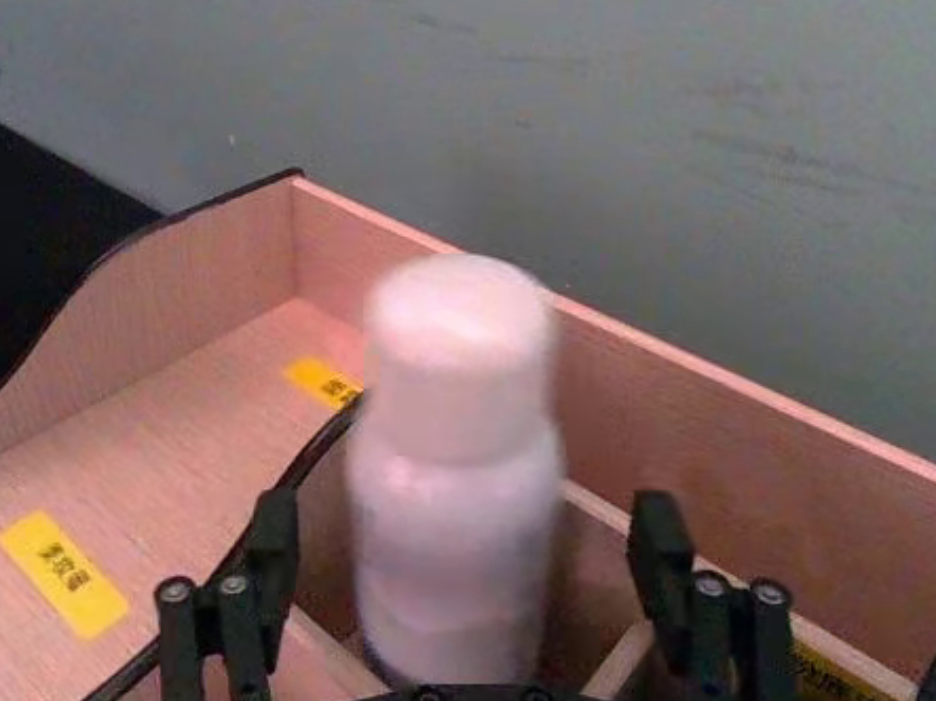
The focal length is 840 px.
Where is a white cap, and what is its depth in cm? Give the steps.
Pixel: (457, 321)
Edge pixels: (454, 461), (463, 255)
Size in the image = √((463 − 454)² + (461 − 255)²) = 206 px
Actual size ≈ 3.9 cm
Distance = focal length × actual size ÷ size in the image = 840 × 3.9 ÷ 206 = 15.9 cm
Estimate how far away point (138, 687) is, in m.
0.187
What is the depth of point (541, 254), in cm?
37.4
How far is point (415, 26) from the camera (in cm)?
36.9
